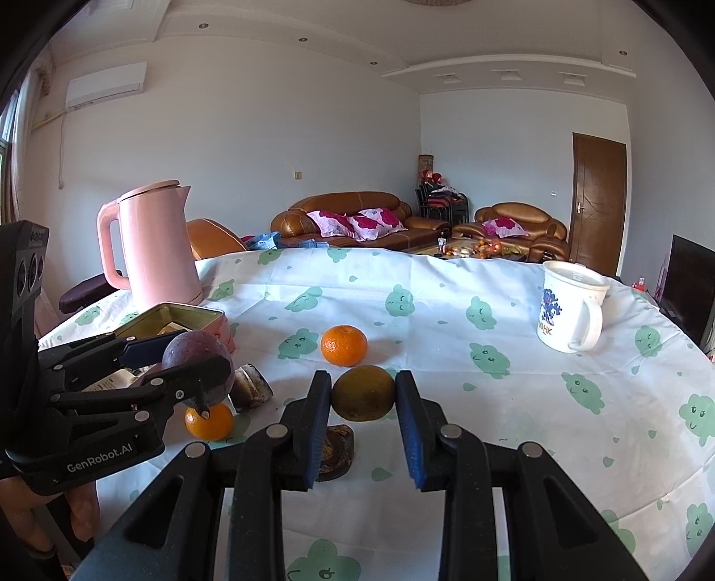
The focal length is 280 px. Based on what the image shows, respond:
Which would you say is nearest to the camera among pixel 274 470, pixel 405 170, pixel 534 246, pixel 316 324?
pixel 274 470

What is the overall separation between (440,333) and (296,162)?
9.839 feet

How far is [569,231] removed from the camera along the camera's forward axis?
118.79 inches

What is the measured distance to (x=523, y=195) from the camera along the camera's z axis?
10.834ft

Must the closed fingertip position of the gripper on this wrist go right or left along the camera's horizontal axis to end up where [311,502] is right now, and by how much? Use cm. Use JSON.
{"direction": "left", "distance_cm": 3.3}

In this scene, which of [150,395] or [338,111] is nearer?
[150,395]

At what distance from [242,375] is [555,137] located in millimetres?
4533

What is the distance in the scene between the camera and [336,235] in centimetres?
243.3

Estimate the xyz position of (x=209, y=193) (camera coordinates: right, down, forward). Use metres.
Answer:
(-1.411, -1.067, 2.122)

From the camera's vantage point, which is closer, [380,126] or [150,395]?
[150,395]

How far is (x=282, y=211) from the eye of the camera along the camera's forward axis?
2755mm

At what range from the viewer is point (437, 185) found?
3.91m

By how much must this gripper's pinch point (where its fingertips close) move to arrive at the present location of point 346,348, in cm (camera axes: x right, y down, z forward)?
(-1.5, 0.3, 13.8)

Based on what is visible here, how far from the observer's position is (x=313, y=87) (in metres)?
2.46

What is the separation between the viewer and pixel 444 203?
371.0cm

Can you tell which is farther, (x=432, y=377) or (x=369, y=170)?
(x=369, y=170)

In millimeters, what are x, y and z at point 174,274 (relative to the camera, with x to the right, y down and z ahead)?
(-313, -56, 381)

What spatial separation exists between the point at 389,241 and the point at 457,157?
96.17 inches

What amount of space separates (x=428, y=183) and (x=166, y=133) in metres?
3.70

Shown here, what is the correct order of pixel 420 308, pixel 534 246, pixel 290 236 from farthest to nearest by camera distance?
pixel 534 246, pixel 290 236, pixel 420 308

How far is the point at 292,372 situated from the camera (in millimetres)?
269

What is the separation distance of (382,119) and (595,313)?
422.8cm

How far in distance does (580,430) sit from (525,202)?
13.889 feet

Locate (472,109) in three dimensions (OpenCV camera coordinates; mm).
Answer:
(1784, -3182, 3286)

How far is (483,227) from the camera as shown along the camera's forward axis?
124.50 inches

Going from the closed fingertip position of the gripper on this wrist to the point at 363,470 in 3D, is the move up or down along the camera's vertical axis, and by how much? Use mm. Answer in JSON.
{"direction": "down", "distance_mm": 76}

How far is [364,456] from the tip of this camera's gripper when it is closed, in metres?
0.09
